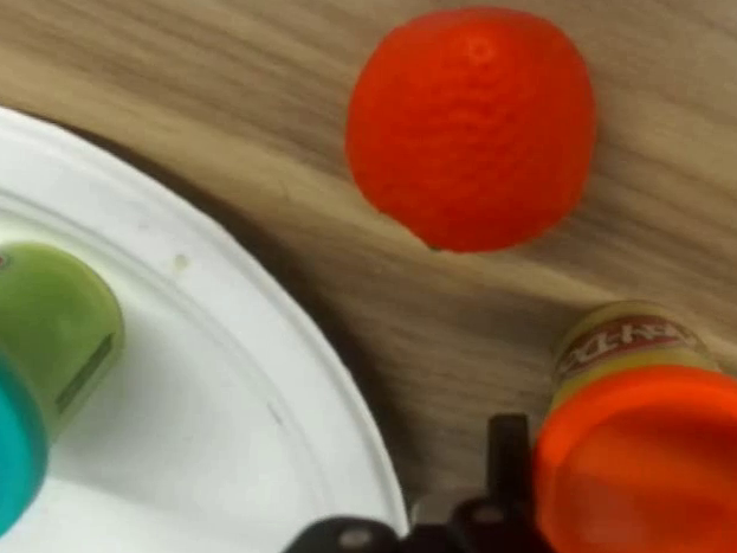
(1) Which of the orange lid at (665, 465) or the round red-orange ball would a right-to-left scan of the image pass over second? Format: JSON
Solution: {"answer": "the round red-orange ball"}
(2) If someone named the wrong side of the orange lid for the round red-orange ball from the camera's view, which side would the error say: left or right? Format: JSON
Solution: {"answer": "right"}
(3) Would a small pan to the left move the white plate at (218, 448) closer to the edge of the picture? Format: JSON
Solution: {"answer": "no"}
